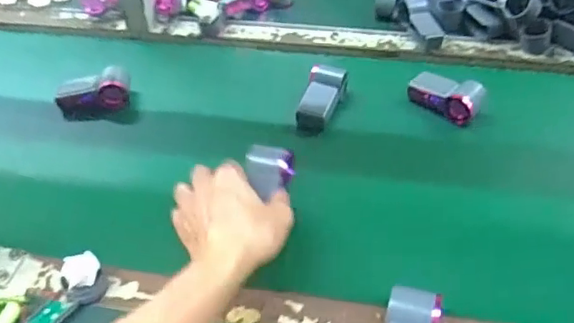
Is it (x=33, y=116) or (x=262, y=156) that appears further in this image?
(x=33, y=116)

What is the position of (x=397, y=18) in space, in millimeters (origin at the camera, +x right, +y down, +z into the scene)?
(170, -219, 865)

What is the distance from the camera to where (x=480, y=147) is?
0.69 meters

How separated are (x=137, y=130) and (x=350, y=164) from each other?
28.0 centimetres

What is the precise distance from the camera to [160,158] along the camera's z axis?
74.2 cm

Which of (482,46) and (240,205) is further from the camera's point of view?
(482,46)

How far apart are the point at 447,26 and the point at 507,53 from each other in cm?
9.8

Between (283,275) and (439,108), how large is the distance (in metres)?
0.28

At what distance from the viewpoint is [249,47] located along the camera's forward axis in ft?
2.79

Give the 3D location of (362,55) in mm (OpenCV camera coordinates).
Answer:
(109, -153, 814)

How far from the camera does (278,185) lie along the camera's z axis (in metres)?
0.56

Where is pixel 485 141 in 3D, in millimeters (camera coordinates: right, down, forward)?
(242, -25, 685)

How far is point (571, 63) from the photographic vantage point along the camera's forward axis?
787 millimetres

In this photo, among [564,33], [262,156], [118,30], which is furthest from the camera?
[118,30]

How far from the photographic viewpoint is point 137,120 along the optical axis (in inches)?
29.27

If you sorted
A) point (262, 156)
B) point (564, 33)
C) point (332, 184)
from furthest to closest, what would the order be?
1. point (564, 33)
2. point (332, 184)
3. point (262, 156)

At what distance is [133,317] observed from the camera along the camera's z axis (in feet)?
1.24

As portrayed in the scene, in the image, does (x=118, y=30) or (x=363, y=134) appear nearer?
(x=363, y=134)

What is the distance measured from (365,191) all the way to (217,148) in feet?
0.65

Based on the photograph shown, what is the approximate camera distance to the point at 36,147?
726mm

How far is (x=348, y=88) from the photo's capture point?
752mm

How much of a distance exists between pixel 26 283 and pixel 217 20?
0.47 m

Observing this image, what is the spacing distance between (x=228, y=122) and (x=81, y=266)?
27.6 cm
